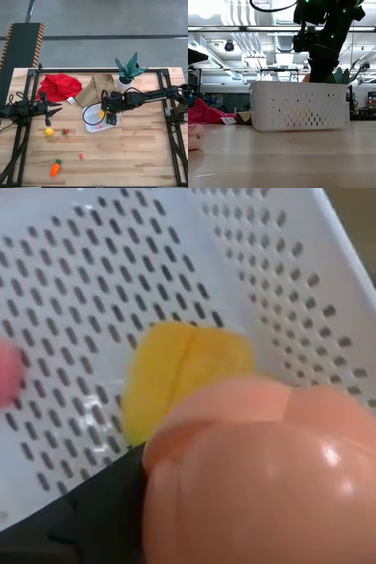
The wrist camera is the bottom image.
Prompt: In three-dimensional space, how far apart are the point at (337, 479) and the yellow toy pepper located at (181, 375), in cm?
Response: around 8.9 centimetres

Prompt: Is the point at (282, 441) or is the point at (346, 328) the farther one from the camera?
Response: the point at (346, 328)

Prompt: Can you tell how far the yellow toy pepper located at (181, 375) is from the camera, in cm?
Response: around 15.1 centimetres

